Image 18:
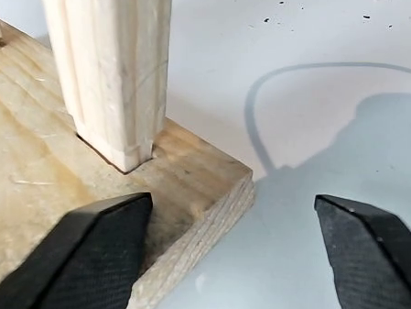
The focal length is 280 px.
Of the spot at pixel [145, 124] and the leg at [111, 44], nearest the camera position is the leg at [111, 44].
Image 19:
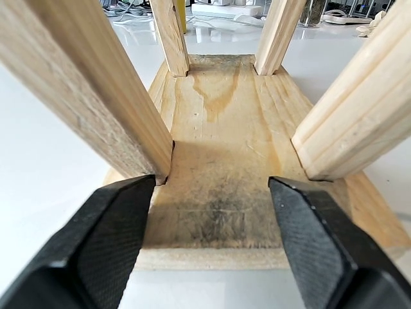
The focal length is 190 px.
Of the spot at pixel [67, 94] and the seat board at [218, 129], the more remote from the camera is the seat board at [218, 129].
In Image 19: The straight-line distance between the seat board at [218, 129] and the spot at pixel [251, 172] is 0.046 m.
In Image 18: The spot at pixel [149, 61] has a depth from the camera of 0.093 m.
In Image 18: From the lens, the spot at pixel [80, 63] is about 0.096 m away.
